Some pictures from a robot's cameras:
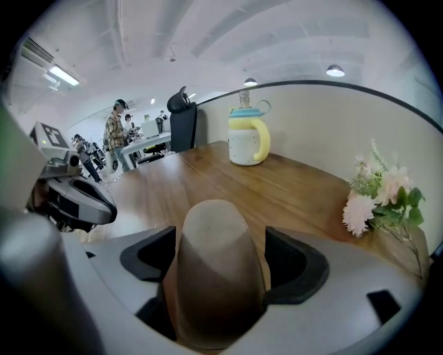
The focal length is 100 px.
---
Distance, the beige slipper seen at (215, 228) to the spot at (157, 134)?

196.4 cm

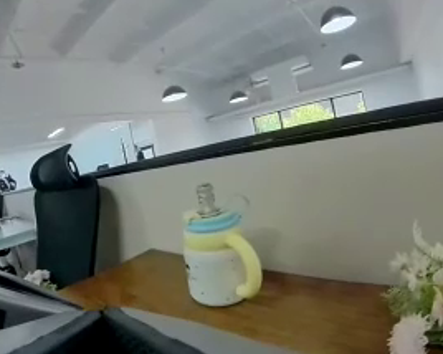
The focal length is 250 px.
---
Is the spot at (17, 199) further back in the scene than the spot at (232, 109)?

No

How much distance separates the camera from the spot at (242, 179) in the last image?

59.0 cm

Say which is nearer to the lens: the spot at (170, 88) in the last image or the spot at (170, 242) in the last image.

The spot at (170, 242) in the last image

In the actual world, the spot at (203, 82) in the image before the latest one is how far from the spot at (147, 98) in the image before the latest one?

218.9 cm

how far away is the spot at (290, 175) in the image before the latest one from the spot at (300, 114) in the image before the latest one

21.0 cm

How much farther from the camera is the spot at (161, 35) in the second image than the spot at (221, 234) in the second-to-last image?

428.5 cm

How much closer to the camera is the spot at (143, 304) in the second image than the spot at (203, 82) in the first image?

282.8 cm

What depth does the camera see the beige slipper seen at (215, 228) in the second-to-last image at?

8.5 cm

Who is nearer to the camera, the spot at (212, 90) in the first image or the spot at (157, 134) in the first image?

The spot at (157, 134) in the first image

